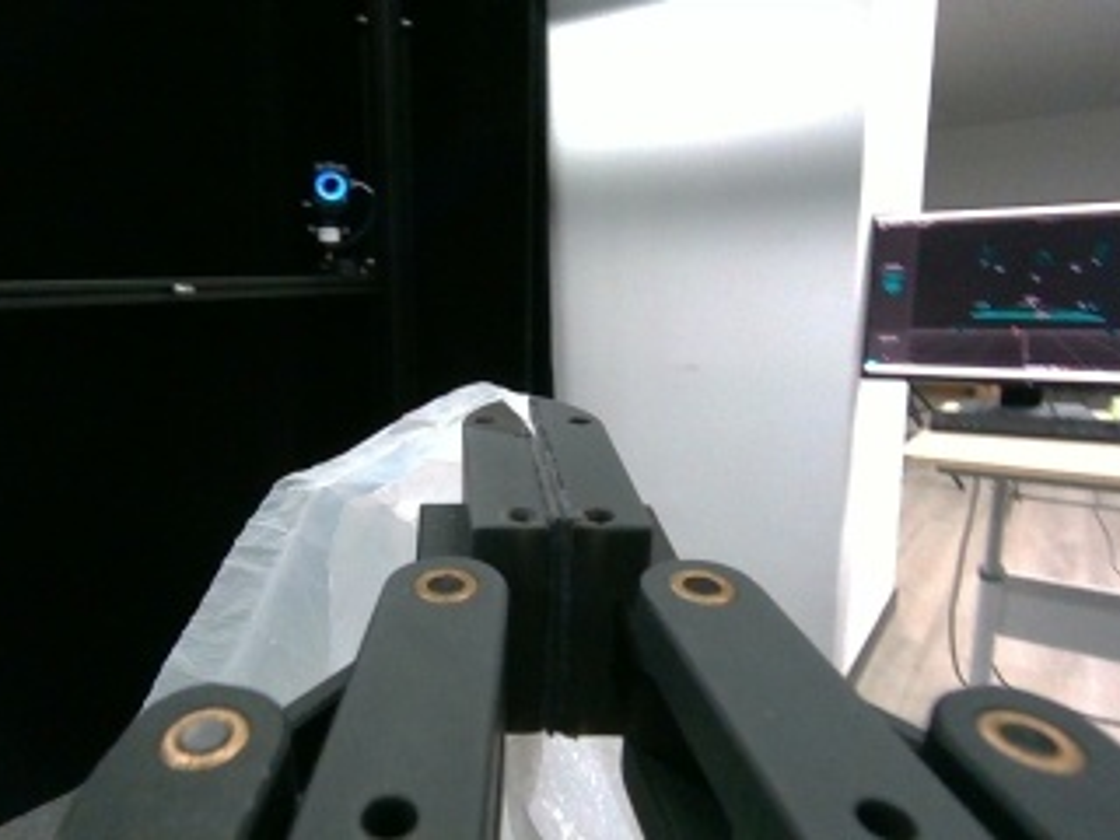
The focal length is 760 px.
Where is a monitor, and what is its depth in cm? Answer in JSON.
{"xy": [1037, 295], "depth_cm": 147.7}
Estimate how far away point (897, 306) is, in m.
1.593
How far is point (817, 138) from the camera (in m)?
1.552
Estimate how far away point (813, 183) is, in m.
1.572
